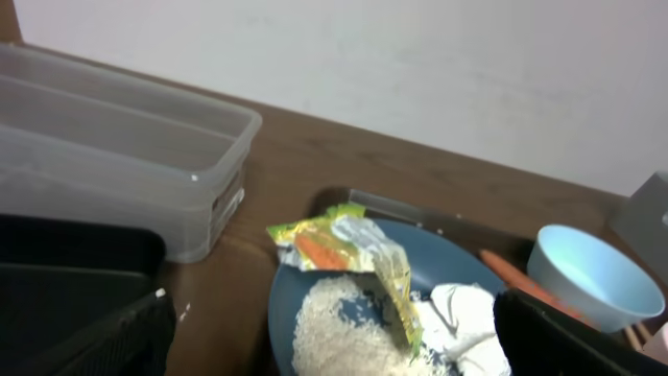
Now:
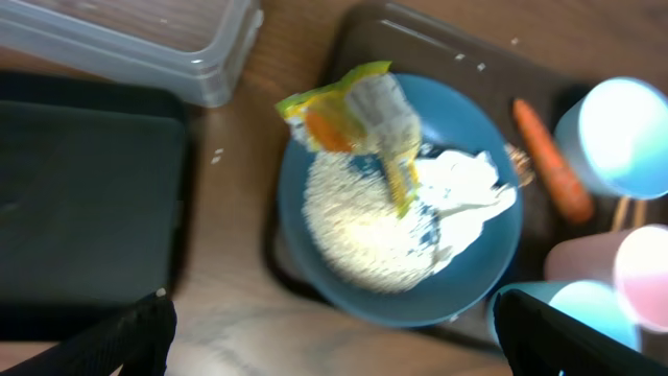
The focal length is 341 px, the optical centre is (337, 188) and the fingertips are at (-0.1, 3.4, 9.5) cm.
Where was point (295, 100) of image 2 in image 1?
[284, 226]
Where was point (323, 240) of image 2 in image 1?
out of view
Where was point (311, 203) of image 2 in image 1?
[303, 353]
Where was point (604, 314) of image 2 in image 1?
out of view
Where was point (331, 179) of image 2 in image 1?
[322, 326]
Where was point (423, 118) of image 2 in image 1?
[407, 254]
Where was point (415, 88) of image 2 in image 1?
[392, 233]
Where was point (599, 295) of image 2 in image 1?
out of view
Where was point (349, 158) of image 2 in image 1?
[339, 305]
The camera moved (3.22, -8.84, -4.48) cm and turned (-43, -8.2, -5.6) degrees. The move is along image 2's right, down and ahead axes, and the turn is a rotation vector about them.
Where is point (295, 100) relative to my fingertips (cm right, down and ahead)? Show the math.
Match in image 1: (284, 226)
Lens distortion: small
With the camera's turn undone = (284, 226) rotated by (43, 8.2, 5.6) degrees = (340, -69)
Parallax in y = -69 − 100 = -169 px
Pixels from centre = -69 − 188 = -257 px
Depth = (focal length × move down − pixels from centre × move ahead) / parallax = (341 × (-8.84) − (-257) × (-4.48)) / (-169) = (-3014.44 − 1151.36) / (-169) = -4165.8 / (-169) = 24.6 cm
Right of the camera = (x − centre x) × depth / focal length = (295 − 337) × 24.6 / 341 = -3.0 cm
Down from the camera = (y − centre y) × depth / focal length = (100 − 188) × 24.6 / 341 = -6.3 cm
From the fingertips = (right, down, depth) − fingertips = (-3.0, -6.3, 24.6) − (-0.1, 3.4, 9.5) = (-2.9, -9.7, 15.1) cm
Is that point where the fingertips would close? no
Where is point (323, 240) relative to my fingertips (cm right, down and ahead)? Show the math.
Match in image 1: out of view, so can't triangulate
Depth by eye ≈ 28.8 cm
Right of the camera = (x − centre x) × depth / focal length = (323 − 337) × 28.8 / 341 = -1.2 cm
Down from the camera = (y − centre y) × depth / focal length = (240 − 188) × 28.8 / 341 = 4.4 cm
From the fingertips = (right, down, depth) − fingertips = (-1.2, 4.4, 28.8) − (-0.1, 3.4, 9.5) = (-1.1, 1.0, 19.3) cm
Is that point where the fingertips would close? no
